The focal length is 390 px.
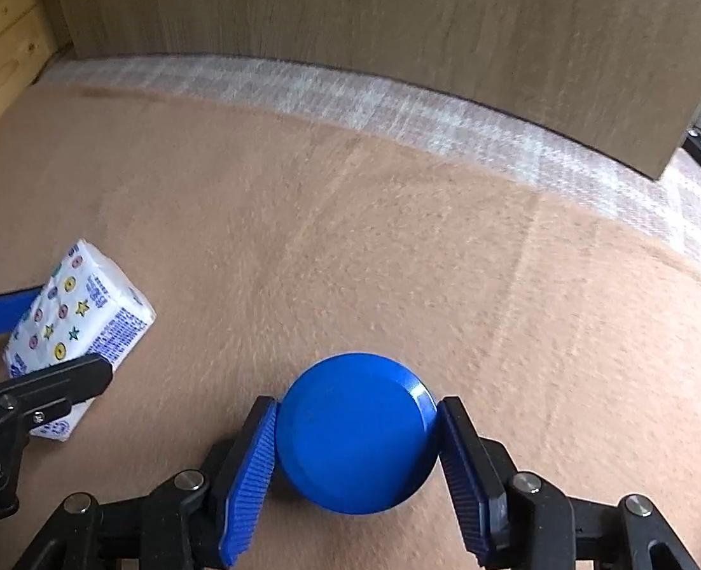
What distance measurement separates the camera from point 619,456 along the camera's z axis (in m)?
0.12

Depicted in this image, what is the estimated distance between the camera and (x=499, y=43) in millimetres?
174

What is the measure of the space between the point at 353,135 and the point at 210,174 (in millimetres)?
80

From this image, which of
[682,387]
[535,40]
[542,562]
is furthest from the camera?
[535,40]

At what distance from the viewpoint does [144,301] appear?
158mm

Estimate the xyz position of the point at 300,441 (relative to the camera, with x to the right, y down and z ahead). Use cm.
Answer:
(-1.5, 4.5, 10.8)

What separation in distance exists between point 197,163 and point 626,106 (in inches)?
9.54

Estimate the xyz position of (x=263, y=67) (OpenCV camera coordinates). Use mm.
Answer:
(-62, -154, 244)

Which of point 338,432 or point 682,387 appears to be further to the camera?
point 682,387

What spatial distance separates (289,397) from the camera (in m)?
0.11

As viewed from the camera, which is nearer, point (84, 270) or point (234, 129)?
point (84, 270)

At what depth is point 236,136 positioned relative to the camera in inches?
8.31

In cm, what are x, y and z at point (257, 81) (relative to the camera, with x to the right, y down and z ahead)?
(-6.3, -14.0, 23.8)

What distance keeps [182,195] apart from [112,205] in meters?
0.05

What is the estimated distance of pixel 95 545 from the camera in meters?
0.05

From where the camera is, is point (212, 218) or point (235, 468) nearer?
point (235, 468)

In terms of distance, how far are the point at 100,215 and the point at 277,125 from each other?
118 mm

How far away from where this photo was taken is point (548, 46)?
0.16 meters

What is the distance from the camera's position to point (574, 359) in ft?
0.46

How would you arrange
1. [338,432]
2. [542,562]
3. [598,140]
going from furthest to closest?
[598,140] > [338,432] > [542,562]

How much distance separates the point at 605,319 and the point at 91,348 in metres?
0.21

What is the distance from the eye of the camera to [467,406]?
0.14m

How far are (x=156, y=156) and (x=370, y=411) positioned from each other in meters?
0.20
